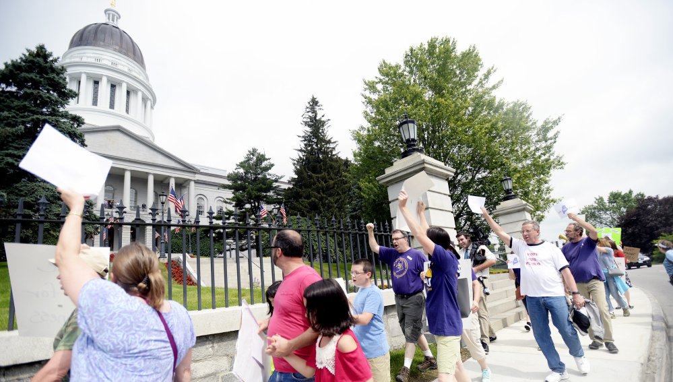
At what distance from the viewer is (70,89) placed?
1984cm

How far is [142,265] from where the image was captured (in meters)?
1.78

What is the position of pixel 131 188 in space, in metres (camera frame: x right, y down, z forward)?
(-25.72, -0.25, 42.34)

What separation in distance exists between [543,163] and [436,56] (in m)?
9.10

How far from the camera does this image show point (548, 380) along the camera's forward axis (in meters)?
4.14

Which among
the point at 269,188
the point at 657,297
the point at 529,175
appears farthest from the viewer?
the point at 269,188

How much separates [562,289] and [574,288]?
159mm

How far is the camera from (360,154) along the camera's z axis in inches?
909

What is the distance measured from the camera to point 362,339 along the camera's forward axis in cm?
351

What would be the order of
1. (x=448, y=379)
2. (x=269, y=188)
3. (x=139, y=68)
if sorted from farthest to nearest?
(x=139, y=68), (x=269, y=188), (x=448, y=379)

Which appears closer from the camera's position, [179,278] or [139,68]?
[179,278]

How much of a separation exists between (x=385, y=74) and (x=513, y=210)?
42.6 feet

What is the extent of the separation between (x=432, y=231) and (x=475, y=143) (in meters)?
17.0

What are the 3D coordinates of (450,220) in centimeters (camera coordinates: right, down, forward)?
(250, 65, 744)

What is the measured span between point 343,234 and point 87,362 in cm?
419

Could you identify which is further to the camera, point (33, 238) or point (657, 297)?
point (33, 238)

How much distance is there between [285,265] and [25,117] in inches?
855

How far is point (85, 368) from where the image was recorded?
1565 mm

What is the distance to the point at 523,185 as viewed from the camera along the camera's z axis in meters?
19.2

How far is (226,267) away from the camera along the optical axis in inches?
154

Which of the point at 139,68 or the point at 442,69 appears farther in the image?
the point at 139,68

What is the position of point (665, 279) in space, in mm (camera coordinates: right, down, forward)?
(16948, 4575, 17406)

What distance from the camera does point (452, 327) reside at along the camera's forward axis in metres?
3.48
